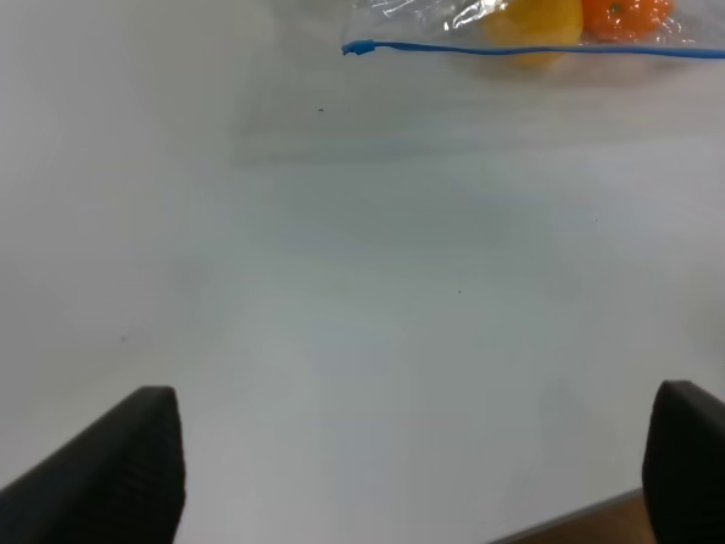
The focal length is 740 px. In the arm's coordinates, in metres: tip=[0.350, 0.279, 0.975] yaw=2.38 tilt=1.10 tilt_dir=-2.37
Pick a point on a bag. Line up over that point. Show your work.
Bag: at (427, 6)
Going straight down, the gripper lands: below the image
Error right in the image: about 0.032 m
Error up in the image: about 0.390 m
Image right, in the arm's axes = (cos(yaw), sin(yaw)) = (cos(2.38), sin(2.38)) = (-0.724, 0.690)
Image up, in the arm's axes = (-sin(yaw), cos(yaw)) = (-0.690, -0.724)
Move = error right * image right + error up * image up = 0.032 * (-0.724, 0.690) + 0.390 * (-0.690, -0.724) = (-0.292, -0.260) m
Goal = tip + move = (0.350, 0.279) + (-0.292, -0.260) = (0.058, 0.019) m
Distance to move = sqrt((-0.292)^2 + (-0.260)^2) = 0.391 m
Lined up to begin with (within 0.02 m)? 0.391 >= 0.02, so no
